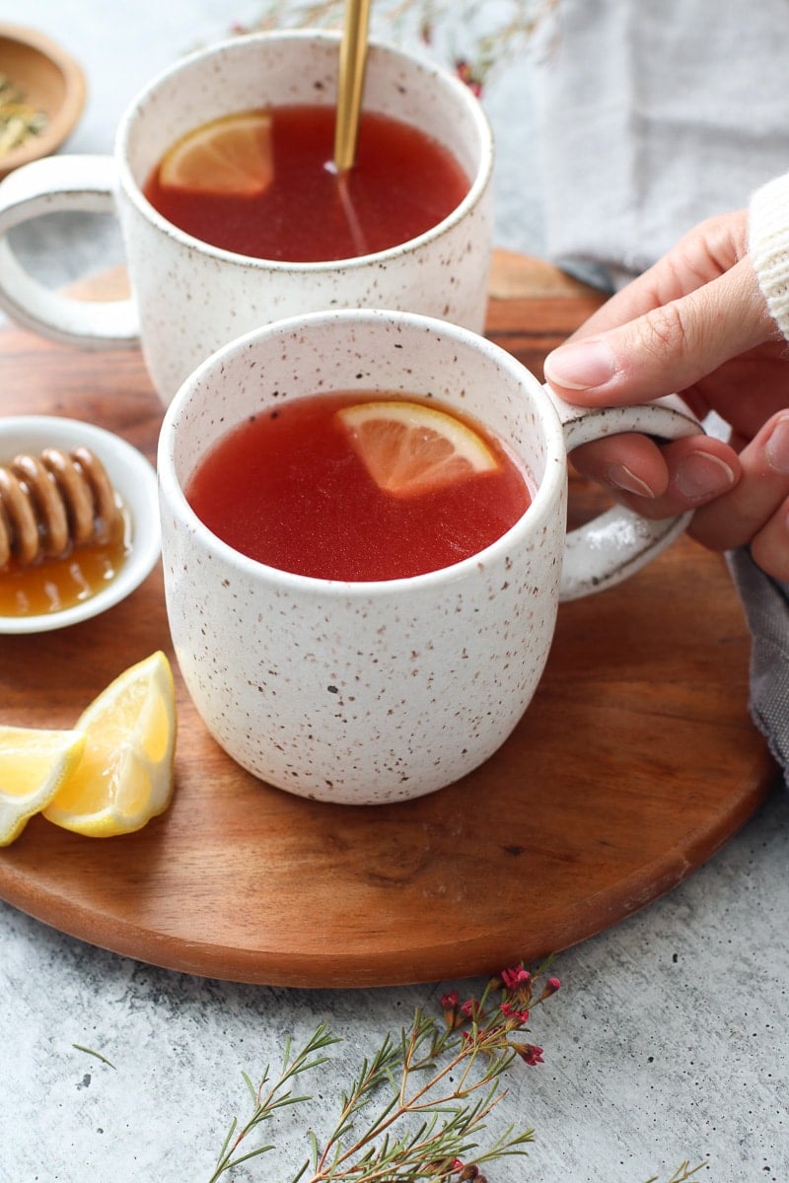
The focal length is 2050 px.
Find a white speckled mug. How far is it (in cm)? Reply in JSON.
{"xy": [386, 638], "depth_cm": 41.8}
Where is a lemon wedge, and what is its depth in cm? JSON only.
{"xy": [122, 756], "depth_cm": 46.3}
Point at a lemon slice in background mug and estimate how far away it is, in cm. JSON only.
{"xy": [223, 156], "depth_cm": 54.4}
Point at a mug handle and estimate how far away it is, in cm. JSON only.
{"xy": [617, 525], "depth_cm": 50.2}
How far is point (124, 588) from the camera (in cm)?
50.6
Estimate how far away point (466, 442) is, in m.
0.47
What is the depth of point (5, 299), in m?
0.54
